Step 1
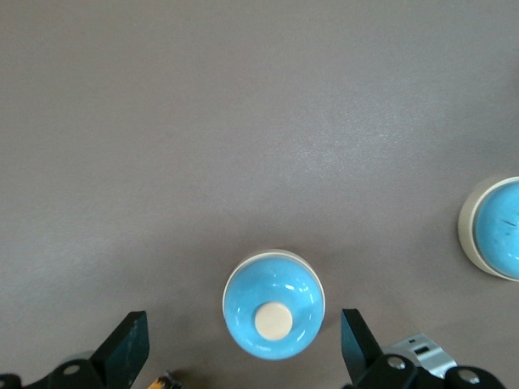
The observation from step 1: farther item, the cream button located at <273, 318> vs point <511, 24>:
point <511, 24>
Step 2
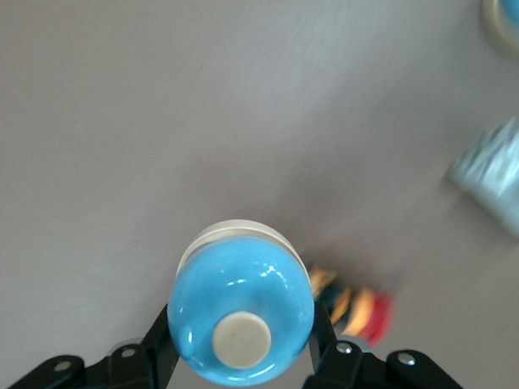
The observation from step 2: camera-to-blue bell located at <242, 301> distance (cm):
12.3
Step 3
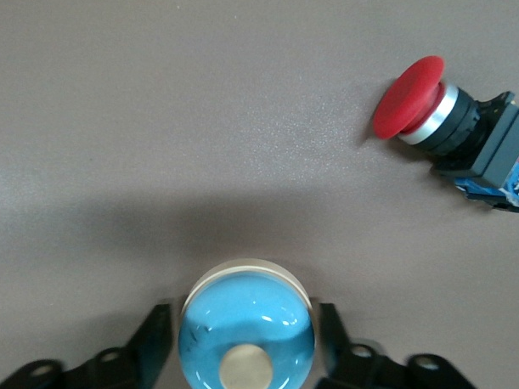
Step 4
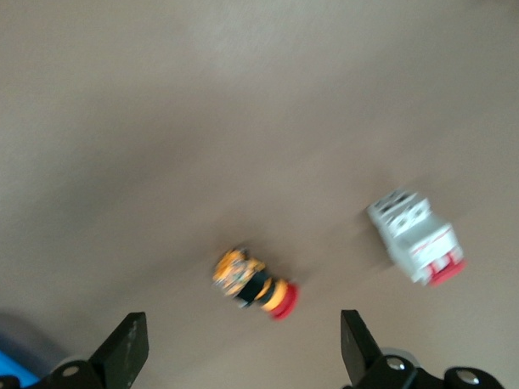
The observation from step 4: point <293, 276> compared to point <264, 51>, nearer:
point <264, 51>
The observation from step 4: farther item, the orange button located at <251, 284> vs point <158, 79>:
orange button located at <251, 284>
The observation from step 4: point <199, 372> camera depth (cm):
35.6
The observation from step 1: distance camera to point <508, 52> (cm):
20.6
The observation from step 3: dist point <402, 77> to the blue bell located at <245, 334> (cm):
12.3
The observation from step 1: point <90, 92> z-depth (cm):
22.3
